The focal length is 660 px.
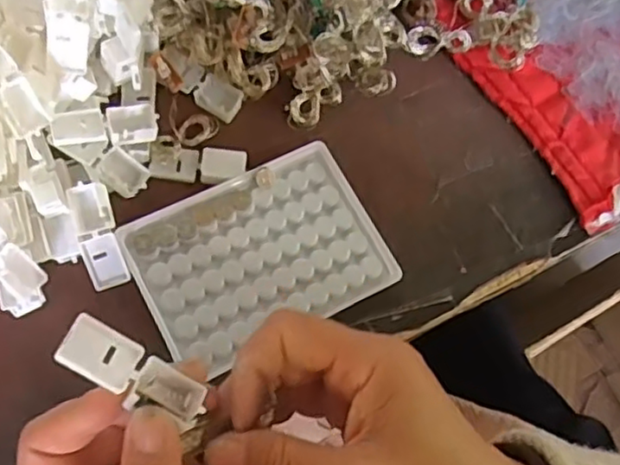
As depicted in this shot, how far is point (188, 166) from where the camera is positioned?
1.233ft

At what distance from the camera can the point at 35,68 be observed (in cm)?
33.2

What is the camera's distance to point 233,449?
24.8 centimetres

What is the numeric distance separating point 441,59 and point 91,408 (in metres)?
0.30

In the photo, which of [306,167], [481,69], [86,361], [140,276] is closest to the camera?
[86,361]

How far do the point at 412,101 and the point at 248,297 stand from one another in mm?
165

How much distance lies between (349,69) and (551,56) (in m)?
0.14

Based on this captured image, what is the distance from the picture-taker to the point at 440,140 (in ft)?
1.34

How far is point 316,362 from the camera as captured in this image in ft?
0.83

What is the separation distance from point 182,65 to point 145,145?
0.06 metres

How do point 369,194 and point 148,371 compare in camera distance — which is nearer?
point 148,371

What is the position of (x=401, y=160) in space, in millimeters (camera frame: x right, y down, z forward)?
(56, -44, 400)

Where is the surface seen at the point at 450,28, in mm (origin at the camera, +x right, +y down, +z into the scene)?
(90, -130, 421)

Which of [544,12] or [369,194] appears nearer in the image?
[369,194]

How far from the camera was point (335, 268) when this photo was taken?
361 mm

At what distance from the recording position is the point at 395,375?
9.78 inches

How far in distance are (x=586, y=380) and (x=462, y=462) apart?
0.86m

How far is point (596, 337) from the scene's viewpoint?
3.440 feet

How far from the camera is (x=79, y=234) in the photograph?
0.34m

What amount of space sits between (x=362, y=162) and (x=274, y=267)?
0.290 ft

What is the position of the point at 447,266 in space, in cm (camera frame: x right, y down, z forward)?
(7.8, 1.9, 37.7)

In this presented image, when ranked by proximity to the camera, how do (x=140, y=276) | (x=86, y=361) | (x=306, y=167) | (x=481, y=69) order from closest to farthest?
(x=86, y=361) < (x=140, y=276) < (x=306, y=167) < (x=481, y=69)
